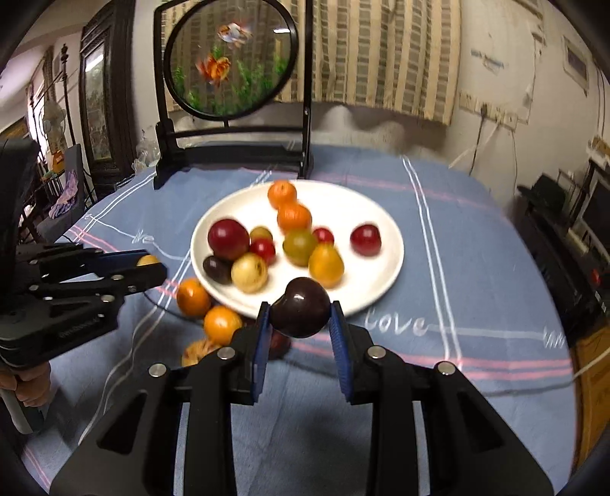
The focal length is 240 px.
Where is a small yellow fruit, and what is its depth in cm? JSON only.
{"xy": [327, 267], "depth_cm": 22.5}
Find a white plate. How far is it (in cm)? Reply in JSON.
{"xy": [339, 209], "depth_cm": 34.3}
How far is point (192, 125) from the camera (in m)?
1.102
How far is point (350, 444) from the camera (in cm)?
12.8
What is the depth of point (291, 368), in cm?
18.1
